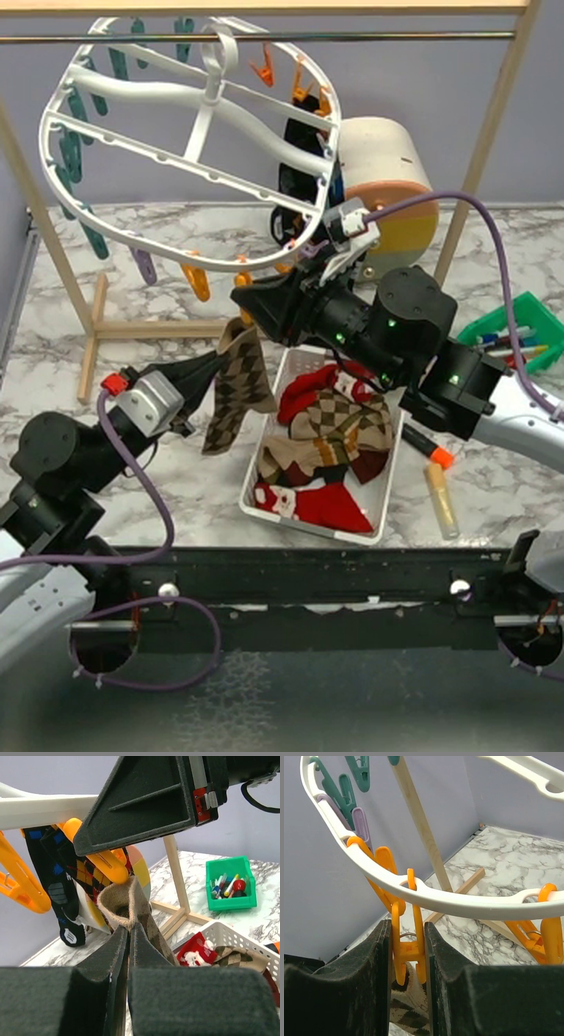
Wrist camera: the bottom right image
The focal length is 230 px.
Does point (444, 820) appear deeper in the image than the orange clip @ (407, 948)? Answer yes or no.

Yes

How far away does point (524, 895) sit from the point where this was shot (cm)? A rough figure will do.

11

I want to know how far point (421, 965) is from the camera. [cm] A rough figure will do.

14

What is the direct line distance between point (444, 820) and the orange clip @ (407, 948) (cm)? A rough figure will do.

70

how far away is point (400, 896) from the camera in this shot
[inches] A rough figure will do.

5

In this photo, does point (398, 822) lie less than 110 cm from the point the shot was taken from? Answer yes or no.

Yes

